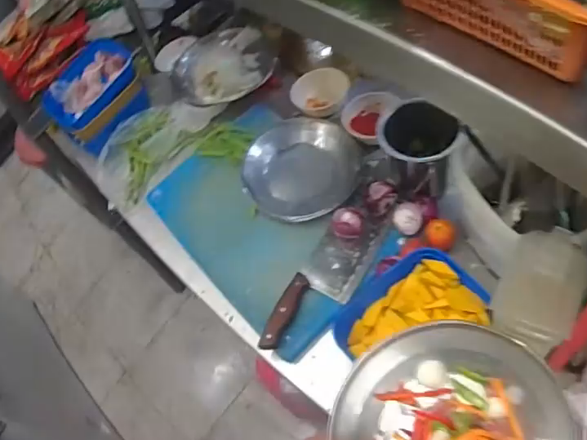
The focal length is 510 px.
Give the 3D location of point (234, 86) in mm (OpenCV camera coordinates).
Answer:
(-132, -262, 989)

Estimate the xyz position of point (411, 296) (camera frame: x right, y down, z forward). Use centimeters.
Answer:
(16.8, 10.9, 70.5)

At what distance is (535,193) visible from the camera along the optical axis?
68.0cm

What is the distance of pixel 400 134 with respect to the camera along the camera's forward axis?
83.1 centimetres

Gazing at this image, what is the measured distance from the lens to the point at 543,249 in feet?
1.699

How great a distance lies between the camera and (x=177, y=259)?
2.891 ft

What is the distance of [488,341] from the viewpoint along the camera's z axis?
0.386 meters

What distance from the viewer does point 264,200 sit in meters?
0.832

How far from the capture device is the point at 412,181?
0.808 metres

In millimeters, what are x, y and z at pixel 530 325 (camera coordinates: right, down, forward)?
(258, 117, 500)

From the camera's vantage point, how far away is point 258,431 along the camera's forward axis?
1567mm

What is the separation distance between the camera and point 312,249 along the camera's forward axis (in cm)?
81.1
